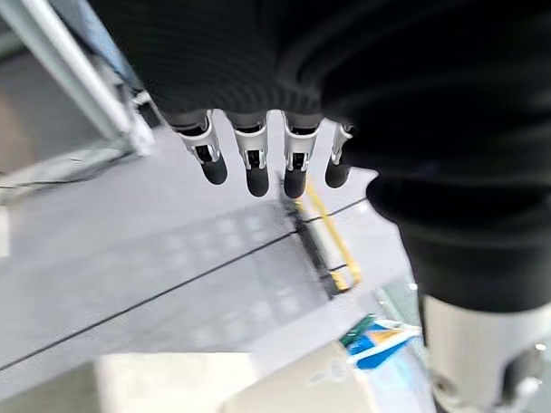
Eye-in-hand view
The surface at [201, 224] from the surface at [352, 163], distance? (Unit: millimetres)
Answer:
615 mm.
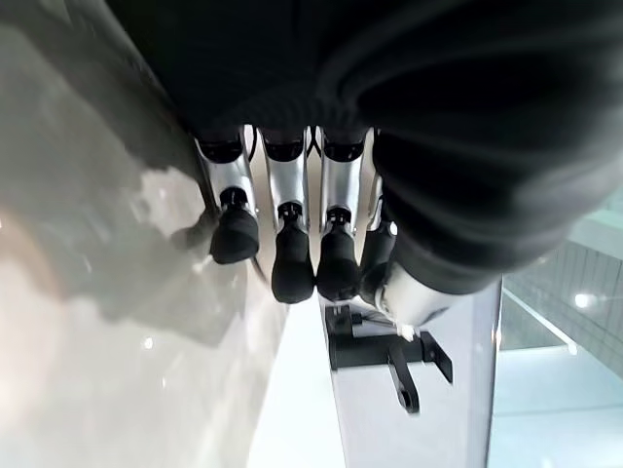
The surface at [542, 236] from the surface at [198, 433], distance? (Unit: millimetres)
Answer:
104 mm.
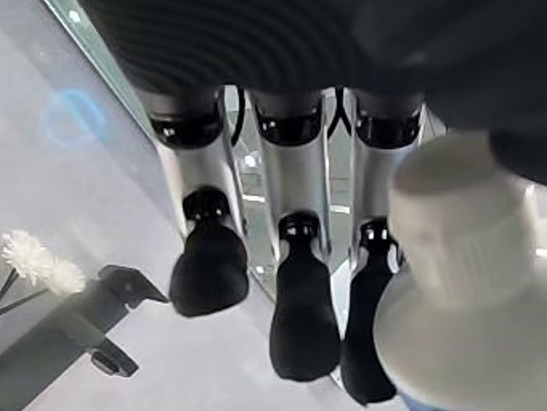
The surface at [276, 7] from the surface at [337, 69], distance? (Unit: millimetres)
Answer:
13 mm.
